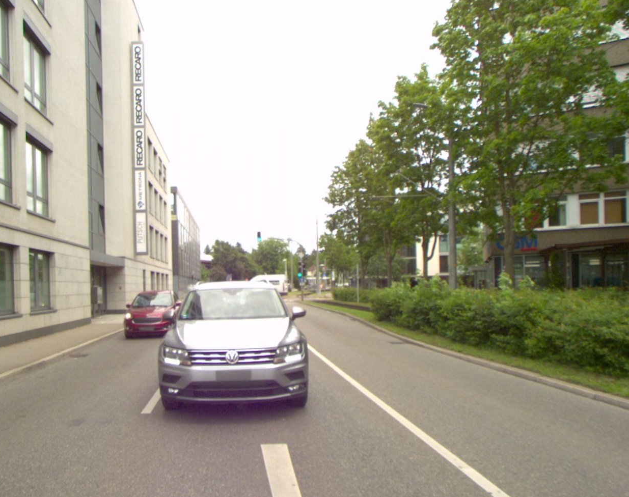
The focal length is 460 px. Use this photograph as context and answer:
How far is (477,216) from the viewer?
23046 mm

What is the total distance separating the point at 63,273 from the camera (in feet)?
50.5

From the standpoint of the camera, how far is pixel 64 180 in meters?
16.0

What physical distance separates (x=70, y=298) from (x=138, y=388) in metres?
10.6

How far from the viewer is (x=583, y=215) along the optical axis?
29.2 m

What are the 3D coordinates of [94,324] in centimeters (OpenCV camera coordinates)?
(-965, 329, 1866)

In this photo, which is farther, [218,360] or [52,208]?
[52,208]

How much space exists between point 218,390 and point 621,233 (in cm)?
2920

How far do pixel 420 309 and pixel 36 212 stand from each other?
1238 cm

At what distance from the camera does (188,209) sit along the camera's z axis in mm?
64808

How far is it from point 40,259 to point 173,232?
108ft

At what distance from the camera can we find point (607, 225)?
28783 mm

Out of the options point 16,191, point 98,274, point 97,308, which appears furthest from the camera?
point 98,274

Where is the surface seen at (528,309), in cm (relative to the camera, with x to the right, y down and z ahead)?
(380, 118, 935)

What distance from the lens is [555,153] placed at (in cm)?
2022

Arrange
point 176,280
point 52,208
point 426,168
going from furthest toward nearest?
point 176,280
point 426,168
point 52,208

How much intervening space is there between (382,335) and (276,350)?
11.1 meters

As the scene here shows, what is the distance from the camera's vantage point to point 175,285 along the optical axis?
52476mm

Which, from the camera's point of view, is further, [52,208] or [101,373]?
[52,208]

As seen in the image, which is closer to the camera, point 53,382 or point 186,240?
point 53,382

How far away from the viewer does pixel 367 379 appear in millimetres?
8422

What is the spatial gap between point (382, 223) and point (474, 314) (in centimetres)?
2489

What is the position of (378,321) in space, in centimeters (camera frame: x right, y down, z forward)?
(233, 296, 1912)
